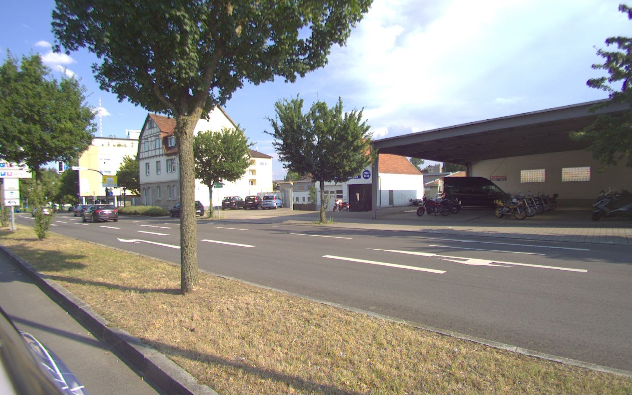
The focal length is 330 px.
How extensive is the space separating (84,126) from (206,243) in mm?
6499

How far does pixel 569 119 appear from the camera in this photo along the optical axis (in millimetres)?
17424

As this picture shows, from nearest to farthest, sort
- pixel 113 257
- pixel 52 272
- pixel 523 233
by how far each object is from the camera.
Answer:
pixel 52 272 → pixel 113 257 → pixel 523 233

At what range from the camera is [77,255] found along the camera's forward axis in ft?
28.0

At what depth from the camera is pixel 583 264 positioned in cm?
701

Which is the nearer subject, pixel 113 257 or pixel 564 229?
pixel 113 257

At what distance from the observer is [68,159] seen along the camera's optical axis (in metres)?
12.0

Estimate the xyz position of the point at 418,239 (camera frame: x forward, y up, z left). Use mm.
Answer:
(11680, -1478, -3814)

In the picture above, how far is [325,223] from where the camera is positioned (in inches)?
745

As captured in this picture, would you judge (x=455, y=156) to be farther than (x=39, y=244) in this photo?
Yes

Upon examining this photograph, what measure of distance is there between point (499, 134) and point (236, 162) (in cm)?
1832

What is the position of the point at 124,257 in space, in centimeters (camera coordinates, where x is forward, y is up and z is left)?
(799, -145, 455)

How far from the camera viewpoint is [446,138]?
17.7m

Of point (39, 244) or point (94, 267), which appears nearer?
point (94, 267)

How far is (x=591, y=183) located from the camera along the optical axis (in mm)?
28541

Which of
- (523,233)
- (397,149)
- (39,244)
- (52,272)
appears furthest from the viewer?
(397,149)

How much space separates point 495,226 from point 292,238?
9.34m

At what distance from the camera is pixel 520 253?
8491mm

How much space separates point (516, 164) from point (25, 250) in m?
37.1

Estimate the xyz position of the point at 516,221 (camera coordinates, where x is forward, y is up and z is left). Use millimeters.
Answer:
(16790, -1238, -10505)

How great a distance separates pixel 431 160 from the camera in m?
27.8

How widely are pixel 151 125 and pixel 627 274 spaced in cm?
4387

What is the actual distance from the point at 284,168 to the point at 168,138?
23.9 meters
